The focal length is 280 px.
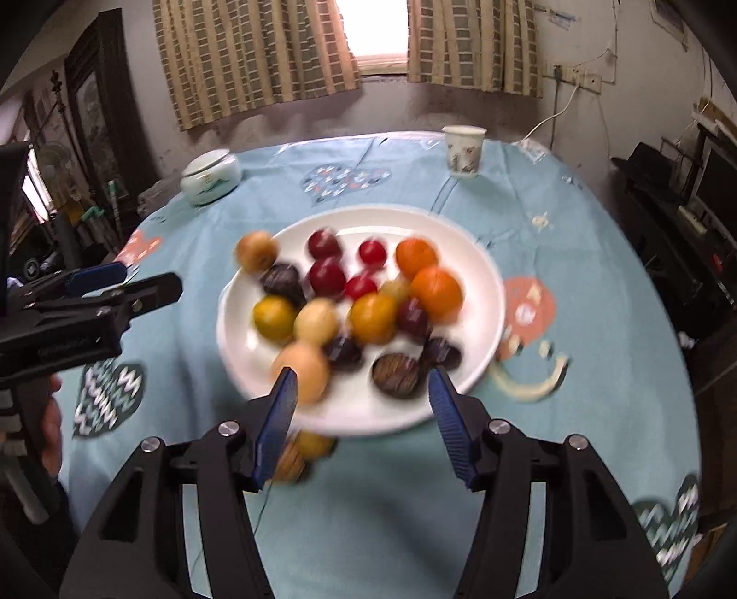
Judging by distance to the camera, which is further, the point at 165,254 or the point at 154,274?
the point at 165,254

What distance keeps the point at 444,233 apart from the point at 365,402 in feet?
0.616

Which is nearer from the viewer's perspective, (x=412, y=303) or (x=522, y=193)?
(x=412, y=303)

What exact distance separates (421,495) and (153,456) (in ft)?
0.540

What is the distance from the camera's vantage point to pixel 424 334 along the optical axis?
20.4 centimetres

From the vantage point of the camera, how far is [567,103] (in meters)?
0.662

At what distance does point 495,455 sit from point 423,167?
48.6 cm

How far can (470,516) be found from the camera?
5.40 inches

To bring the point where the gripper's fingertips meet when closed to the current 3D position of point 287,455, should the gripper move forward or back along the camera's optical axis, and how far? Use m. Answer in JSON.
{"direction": "forward", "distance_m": 0.027}

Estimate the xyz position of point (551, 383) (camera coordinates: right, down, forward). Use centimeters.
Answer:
(15.1, 6.6, 18.6)

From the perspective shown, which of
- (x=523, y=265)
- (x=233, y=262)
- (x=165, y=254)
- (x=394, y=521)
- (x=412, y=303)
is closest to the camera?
(x=394, y=521)

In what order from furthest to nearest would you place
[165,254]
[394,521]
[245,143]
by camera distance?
[245,143] > [165,254] > [394,521]

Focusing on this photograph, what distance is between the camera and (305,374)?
0.184 metres

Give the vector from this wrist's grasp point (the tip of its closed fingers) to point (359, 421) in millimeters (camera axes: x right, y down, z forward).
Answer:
(-5, 43, 46)

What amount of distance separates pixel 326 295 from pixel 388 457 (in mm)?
147

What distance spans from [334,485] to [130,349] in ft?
0.977

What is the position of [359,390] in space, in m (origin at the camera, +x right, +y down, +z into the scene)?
(-0.004, 0.068, 0.208)

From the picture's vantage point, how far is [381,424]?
16.2 cm

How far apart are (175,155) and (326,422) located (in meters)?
1.678

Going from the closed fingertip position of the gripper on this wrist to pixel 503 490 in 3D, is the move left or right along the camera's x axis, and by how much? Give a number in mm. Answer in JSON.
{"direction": "right", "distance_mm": 32}

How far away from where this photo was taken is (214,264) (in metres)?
0.348

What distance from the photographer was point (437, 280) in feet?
0.707

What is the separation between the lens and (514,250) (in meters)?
0.287

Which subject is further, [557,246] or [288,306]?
[557,246]

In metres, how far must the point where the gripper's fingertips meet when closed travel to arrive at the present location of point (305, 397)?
0.075

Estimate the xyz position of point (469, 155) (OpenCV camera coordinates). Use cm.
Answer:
(16.9, -23.6, 39.2)

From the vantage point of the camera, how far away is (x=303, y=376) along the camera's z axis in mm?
183
